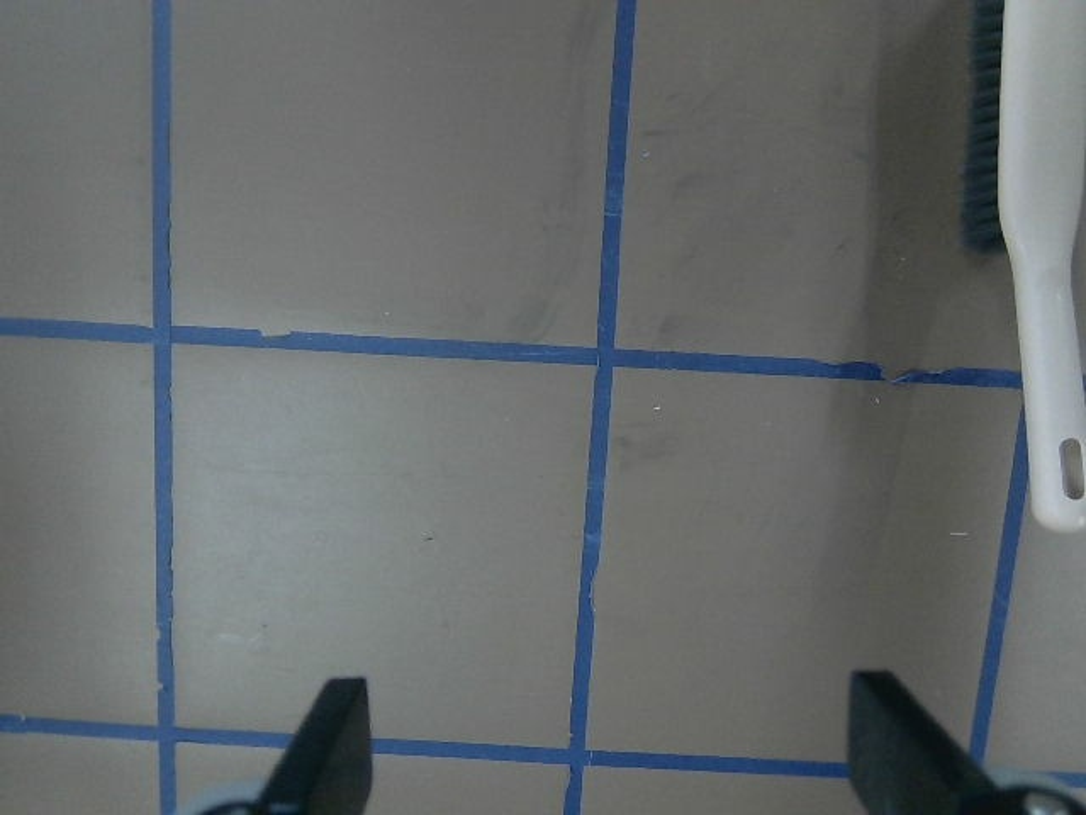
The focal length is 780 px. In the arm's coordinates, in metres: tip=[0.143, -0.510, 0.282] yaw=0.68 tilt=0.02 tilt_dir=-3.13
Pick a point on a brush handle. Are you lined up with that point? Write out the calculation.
Brush handle: at (1042, 77)
Going straight down, the gripper lands at: (576, 468)
Error right in the picture ≈ 0.216 m
Error up in the picture ≈ 0.189 m
Picture right, in the arm's axes = (cos(yaw), sin(yaw)) = (cos(0.68), sin(0.68)) = (0.778, 0.629)
Picture up, in the arm's axes = (-sin(yaw), cos(yaw)) = (-0.629, 0.778)
Move = error right × picture right + error up × picture up = 0.216 × (0.778, 0.629) + 0.189 × (-0.629, 0.778) = (0.049, 0.283) m
Goal = tip + move = (0.143, -0.510) + (0.049, 0.283) = (0.192, -0.227) m
Length of the move = √(0.049² + 0.283²) = 0.287 m
Lined up (within 0.02 m)? 0.287 ≥ 0.02, so no
